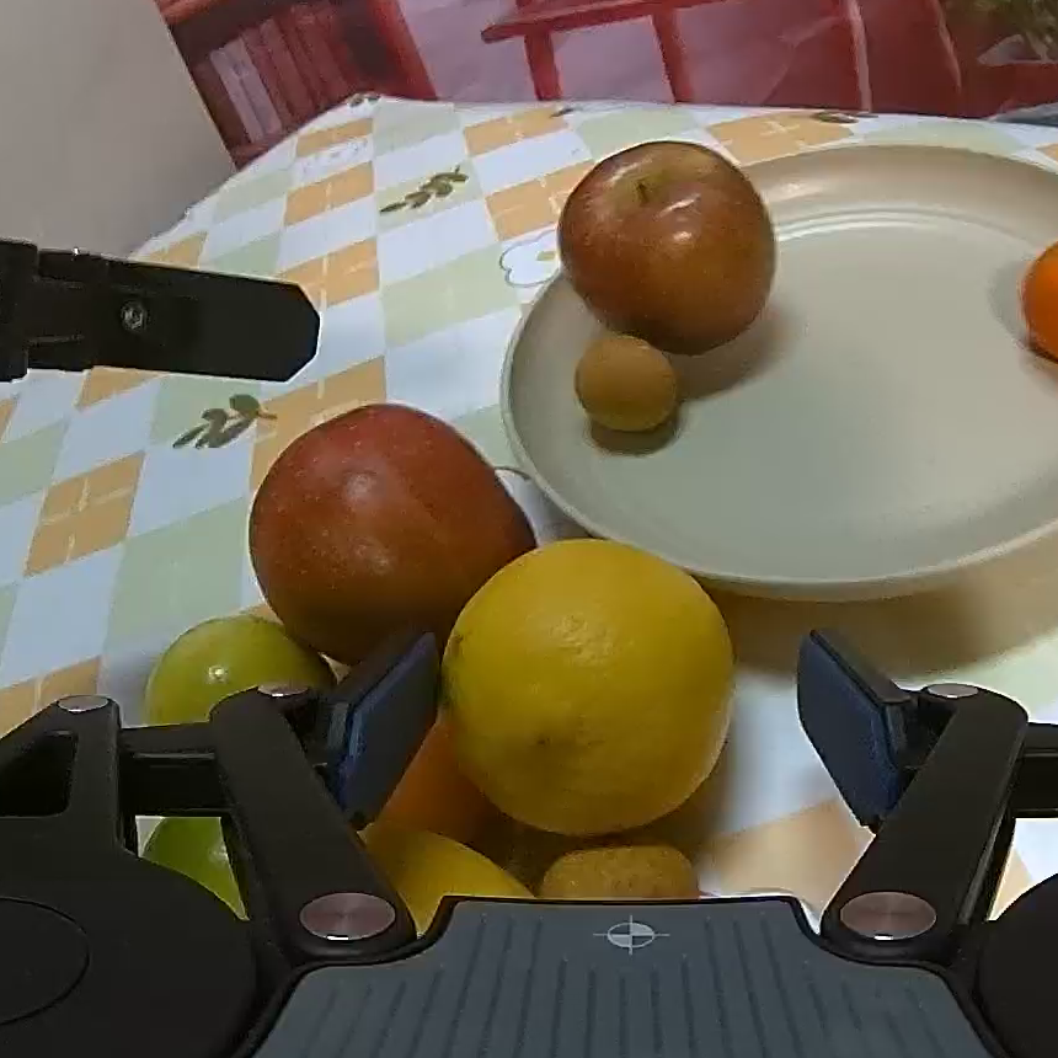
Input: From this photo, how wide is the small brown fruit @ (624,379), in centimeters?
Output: 2.8 centimeters, roughly.
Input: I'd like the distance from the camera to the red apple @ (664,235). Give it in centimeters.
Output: Somewhere near 25.1 centimeters.
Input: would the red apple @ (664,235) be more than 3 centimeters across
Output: yes
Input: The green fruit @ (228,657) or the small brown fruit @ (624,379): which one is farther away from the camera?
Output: That's the small brown fruit.
